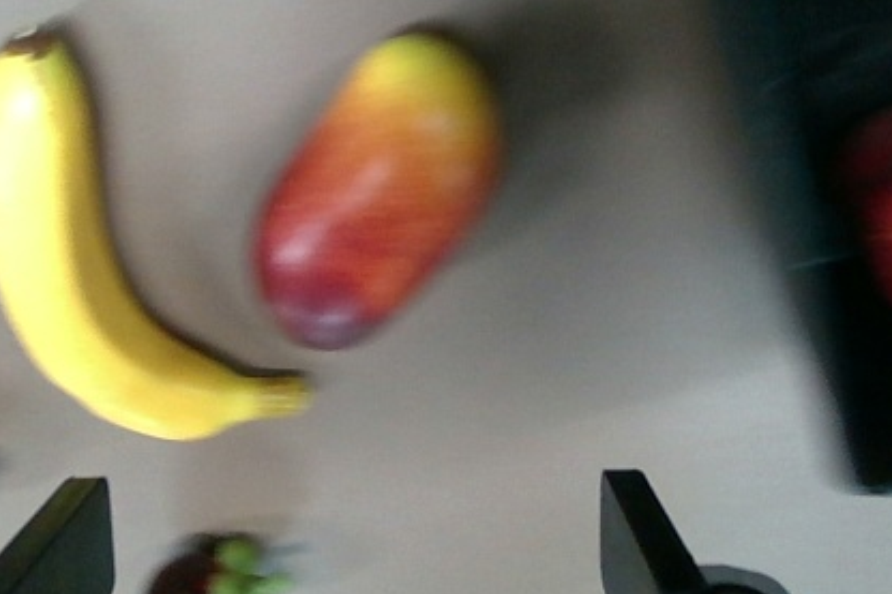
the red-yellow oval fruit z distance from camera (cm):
25.8
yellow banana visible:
Yep
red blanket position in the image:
Can't see any red blanket
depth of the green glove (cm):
Can't see any green glove
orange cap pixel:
Not in the image
